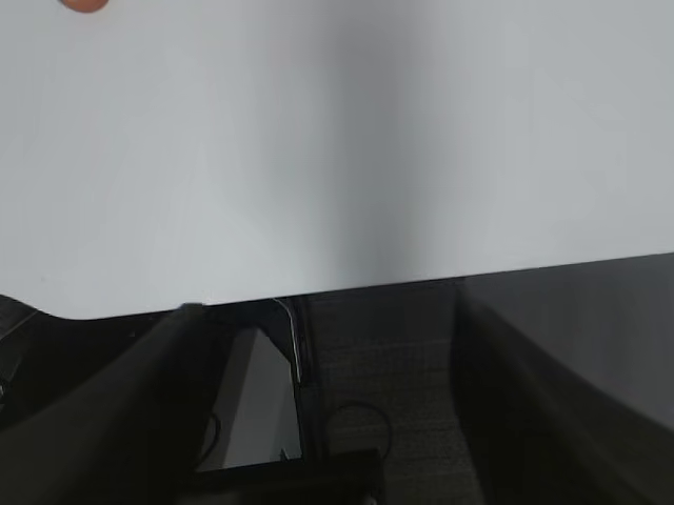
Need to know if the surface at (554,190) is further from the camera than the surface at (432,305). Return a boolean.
False
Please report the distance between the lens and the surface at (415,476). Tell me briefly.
1.183 metres, roughly.
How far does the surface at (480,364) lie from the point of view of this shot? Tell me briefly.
0.101 metres, roughly.
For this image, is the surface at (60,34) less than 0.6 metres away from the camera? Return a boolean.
True
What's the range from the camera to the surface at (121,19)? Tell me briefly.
Roughly 0.279 metres from the viewpoint.
